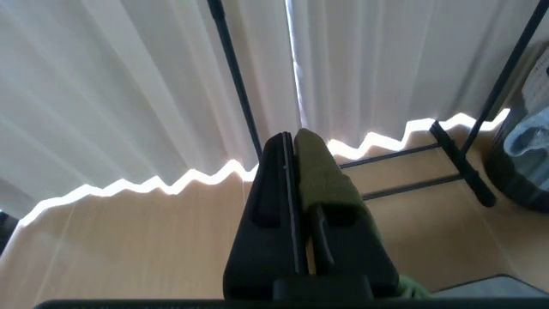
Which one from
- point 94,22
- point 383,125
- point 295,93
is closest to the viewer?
point 94,22

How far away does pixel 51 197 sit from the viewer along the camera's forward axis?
1380 mm

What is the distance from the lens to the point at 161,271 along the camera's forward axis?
108.9 centimetres

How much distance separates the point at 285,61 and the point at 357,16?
24.5cm

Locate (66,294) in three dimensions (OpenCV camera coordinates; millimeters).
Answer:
(-831, 557, 1103)

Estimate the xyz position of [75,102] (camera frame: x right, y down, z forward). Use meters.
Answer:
(-0.687, -0.183, 0.956)

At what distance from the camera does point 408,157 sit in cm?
119.4

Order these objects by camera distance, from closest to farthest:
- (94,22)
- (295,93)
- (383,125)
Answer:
1. (94,22)
2. (295,93)
3. (383,125)

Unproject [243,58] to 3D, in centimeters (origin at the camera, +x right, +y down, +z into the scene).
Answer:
(-10.2, -31.6, 91.3)

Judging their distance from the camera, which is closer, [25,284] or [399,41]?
[399,41]

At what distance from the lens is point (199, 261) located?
3.551 feet

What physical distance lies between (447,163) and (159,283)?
4.064 feet

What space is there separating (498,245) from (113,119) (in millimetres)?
1404

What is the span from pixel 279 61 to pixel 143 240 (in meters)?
0.926

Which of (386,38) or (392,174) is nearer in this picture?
(386,38)

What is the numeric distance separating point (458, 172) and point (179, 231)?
1166mm

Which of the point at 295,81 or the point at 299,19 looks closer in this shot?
the point at 299,19

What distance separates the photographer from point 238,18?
824mm

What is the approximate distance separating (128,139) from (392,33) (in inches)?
40.65

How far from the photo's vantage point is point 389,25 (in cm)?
86.0

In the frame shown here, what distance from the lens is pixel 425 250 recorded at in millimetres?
946

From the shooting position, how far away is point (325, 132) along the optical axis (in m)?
1.171

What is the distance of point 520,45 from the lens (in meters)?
0.753
